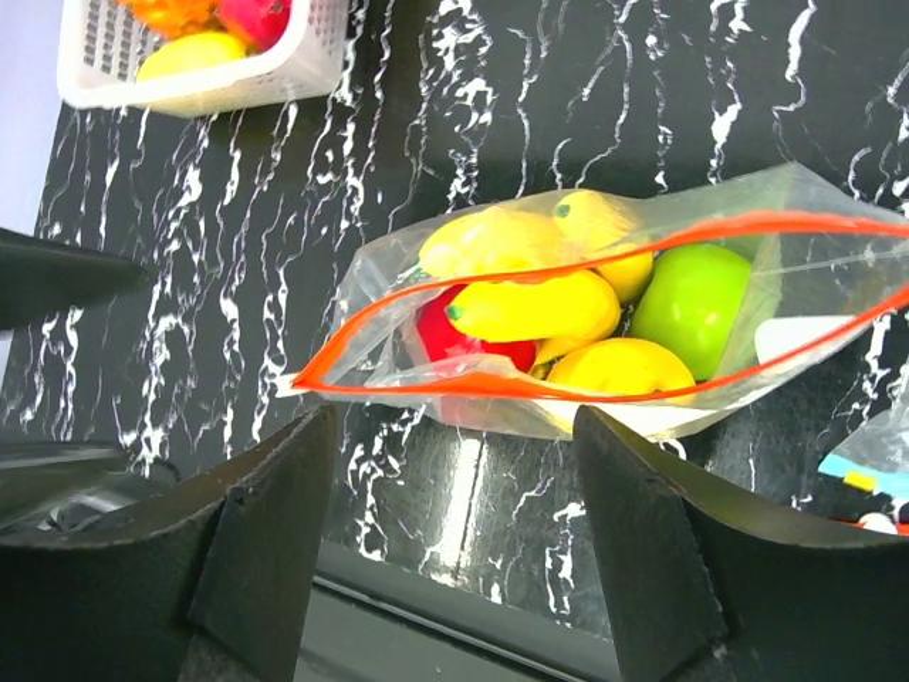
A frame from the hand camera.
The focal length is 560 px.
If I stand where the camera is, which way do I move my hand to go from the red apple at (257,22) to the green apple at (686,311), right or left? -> right
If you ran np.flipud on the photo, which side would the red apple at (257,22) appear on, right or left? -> left
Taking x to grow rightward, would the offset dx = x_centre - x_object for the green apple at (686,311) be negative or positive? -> negative
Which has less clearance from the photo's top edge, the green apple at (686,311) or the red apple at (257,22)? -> the red apple
